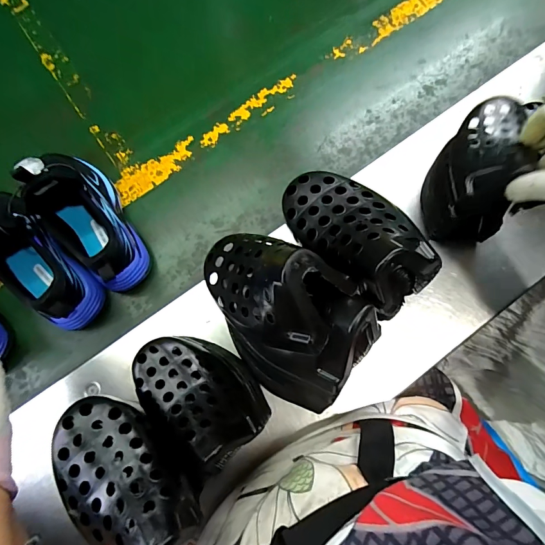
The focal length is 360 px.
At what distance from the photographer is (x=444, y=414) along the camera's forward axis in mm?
396

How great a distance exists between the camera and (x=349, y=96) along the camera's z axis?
0.522 meters

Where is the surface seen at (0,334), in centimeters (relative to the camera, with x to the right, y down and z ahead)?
(-32.4, 7.4, 42.7)

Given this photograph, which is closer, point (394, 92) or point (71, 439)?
point (71, 439)

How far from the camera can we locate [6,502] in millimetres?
270

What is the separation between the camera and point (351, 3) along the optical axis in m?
0.566

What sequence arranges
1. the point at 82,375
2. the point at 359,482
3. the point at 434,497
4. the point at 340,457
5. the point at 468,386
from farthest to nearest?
the point at 468,386, the point at 82,375, the point at 340,457, the point at 359,482, the point at 434,497

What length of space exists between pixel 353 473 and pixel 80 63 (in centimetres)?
65.7

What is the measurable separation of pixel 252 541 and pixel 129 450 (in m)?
0.115

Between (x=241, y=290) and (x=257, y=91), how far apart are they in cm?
37.2

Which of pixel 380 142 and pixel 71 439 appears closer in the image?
pixel 71 439

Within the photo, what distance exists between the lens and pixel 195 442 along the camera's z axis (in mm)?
280

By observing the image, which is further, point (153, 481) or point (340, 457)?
point (340, 457)

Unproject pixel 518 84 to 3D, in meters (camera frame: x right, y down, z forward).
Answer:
(0.336, -0.257, 0.492)

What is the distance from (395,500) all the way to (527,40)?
653 mm

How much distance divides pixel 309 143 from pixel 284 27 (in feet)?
0.703

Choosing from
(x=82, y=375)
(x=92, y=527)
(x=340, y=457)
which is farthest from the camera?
(x=82, y=375)

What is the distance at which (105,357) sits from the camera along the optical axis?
16.39 inches

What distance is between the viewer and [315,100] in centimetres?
52.1

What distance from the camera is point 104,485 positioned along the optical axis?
0.810 ft

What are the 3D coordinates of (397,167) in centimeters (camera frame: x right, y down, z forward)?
(16.5, -13.8, 47.4)

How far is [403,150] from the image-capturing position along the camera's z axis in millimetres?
481

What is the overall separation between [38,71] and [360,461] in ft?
2.222
